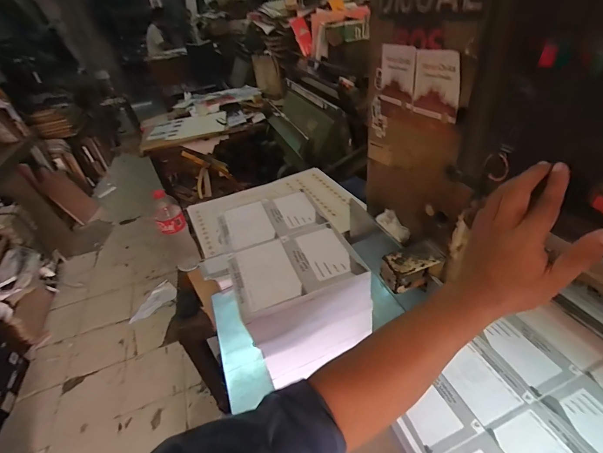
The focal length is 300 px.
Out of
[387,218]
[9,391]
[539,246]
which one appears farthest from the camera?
[9,391]

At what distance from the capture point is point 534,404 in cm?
49.2

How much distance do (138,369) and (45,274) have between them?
115.7 centimetres

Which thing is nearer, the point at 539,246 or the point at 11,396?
the point at 539,246

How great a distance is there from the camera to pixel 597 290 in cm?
44.1

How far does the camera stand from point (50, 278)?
219.1 centimetres

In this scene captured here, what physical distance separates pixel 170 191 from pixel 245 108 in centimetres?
85.1

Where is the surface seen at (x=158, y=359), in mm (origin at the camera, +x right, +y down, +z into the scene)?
(-789, 729, 1655)

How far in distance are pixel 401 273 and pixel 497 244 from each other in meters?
0.271

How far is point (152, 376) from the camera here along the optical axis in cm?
161.8

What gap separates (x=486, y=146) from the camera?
36.4cm

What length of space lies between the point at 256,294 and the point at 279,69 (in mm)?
2223

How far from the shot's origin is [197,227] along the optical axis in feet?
3.426

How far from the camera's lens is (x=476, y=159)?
385 millimetres

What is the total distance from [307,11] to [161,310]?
198.5cm

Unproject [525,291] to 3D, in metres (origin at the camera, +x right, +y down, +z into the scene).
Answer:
(0.211, 0.061, 0.283)

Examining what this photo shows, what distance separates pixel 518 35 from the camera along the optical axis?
0.297 meters

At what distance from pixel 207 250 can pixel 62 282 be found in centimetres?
205.1

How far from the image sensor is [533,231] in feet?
0.951

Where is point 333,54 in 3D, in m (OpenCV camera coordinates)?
(0.176, -0.944, 1.655)

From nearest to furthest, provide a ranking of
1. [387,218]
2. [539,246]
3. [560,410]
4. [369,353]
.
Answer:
[539,246] < [369,353] < [560,410] < [387,218]

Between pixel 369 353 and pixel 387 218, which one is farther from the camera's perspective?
pixel 387 218

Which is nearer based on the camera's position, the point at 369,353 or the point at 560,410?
the point at 369,353
